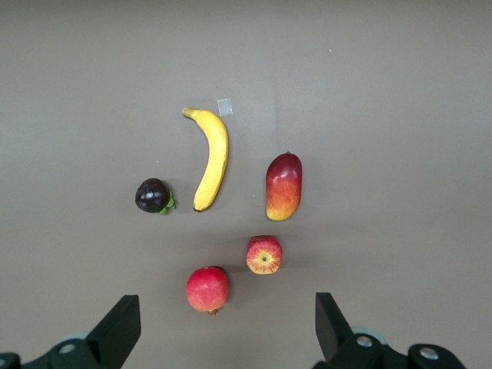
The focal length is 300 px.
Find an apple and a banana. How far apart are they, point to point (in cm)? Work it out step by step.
Apple: at (264, 251), depth ≈ 51.2 cm
Banana: at (207, 121), depth ≈ 52.5 cm
Offset in the image plane ≈ 24.8 cm
Depth offset = 52.5 - 51.2 = 1.3 cm
Total distance = sqrt(offset in the image plane^2 + depth offset^2) = sqrt(24.8^2 + 1.3^2) = 24.8 cm
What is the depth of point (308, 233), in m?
0.57
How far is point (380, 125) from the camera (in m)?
0.54
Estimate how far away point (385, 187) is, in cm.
55.3
